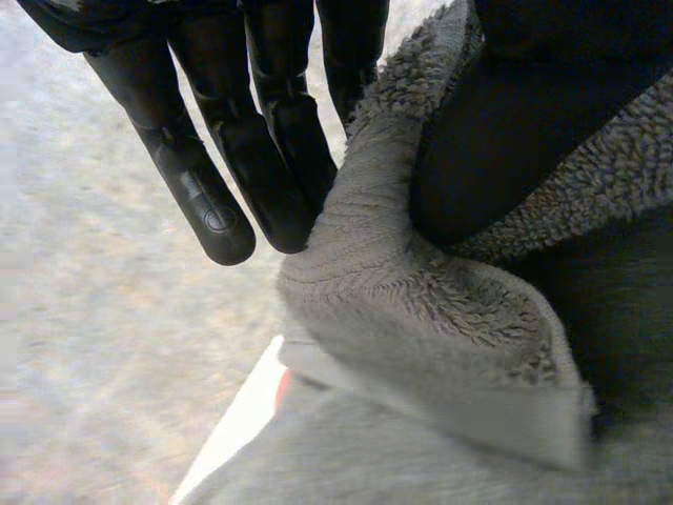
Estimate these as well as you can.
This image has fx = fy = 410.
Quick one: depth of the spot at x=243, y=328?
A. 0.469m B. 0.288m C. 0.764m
A
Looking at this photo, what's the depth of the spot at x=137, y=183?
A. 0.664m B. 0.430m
B
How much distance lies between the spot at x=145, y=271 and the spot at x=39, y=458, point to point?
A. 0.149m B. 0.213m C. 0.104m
B
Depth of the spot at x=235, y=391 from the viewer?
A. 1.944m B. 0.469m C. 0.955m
B
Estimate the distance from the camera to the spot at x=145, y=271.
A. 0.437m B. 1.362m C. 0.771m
A
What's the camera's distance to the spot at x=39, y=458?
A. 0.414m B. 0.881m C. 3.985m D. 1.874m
A
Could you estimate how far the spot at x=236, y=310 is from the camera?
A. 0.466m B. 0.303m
A
